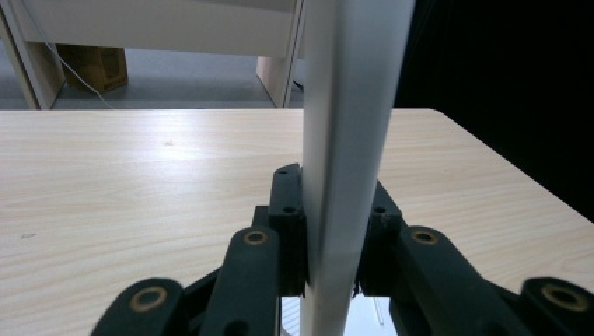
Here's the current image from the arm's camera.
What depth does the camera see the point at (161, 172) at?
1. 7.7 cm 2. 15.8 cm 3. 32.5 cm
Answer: 3.
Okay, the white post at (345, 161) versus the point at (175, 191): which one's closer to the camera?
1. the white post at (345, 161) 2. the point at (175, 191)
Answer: 1.
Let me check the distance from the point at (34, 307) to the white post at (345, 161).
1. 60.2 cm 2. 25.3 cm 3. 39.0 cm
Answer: 2.
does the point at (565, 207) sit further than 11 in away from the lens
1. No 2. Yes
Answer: 2.
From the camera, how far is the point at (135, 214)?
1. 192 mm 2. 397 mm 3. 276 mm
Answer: 3.
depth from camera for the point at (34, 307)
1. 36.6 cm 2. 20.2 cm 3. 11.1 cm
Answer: 2.
